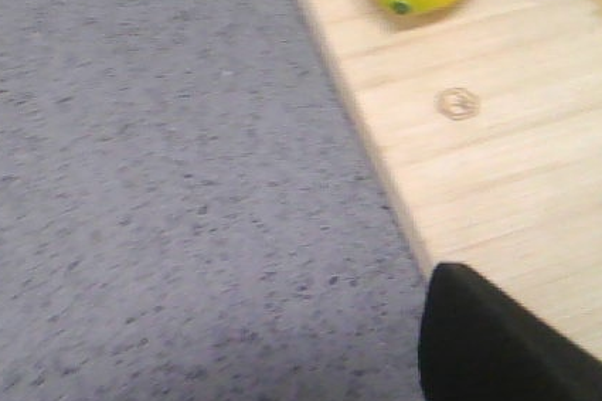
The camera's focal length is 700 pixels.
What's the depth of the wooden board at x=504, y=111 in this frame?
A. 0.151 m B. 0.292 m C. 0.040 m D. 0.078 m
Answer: B.
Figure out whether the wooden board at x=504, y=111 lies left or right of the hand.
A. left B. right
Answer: B.
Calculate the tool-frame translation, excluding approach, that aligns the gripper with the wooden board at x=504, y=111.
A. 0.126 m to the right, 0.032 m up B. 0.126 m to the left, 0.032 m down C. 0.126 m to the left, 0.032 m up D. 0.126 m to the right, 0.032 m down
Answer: D.
